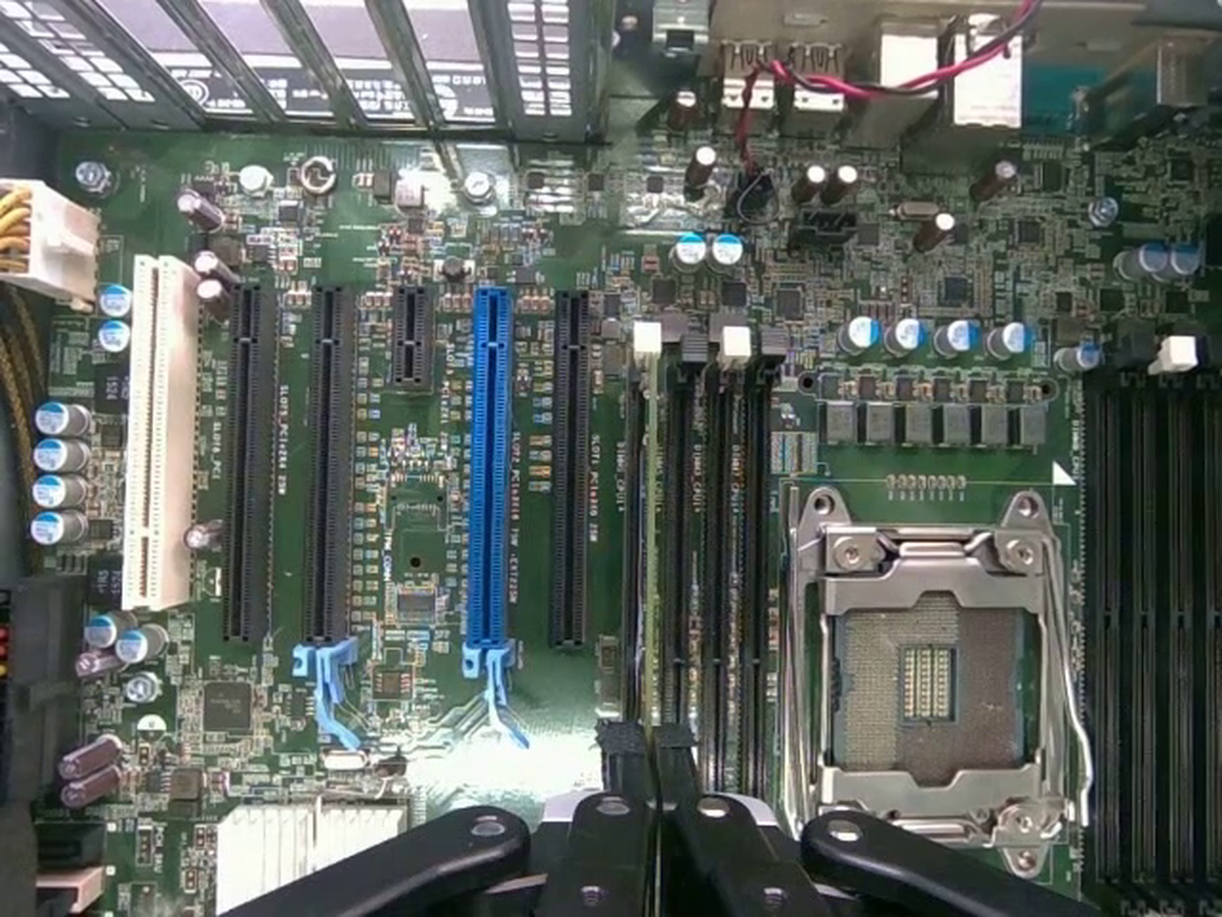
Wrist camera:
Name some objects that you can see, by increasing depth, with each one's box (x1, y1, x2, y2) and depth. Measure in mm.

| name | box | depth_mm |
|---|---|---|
| white power connector | [0, 178, 99, 311] | 176 |
| silver heatsink | [216, 804, 409, 913] | 182 |
| green computer motherboard | [48, 134, 1222, 915] | 185 |

